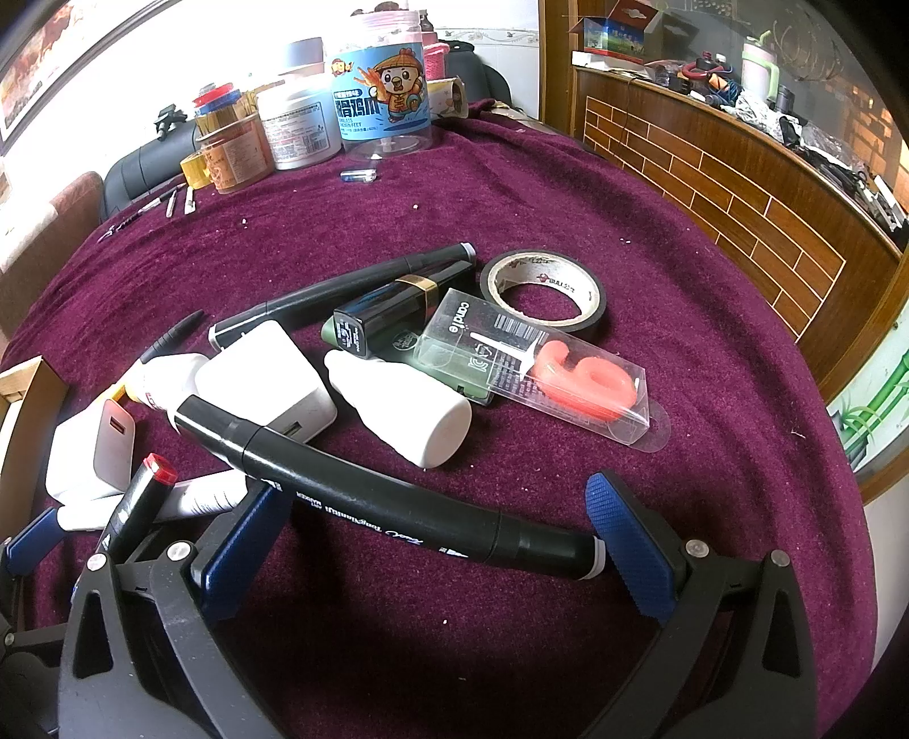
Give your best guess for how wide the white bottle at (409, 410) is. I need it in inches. roughly 1.0in
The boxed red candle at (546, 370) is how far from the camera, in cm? Somewhere near 12.1cm.
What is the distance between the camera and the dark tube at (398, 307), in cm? 13.0cm.
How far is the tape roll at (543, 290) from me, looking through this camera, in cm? 17.2cm.
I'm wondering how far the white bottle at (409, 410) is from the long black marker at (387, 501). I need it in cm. About 2.9cm, straight-line.
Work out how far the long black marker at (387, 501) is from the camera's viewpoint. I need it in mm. Depth: 89mm.
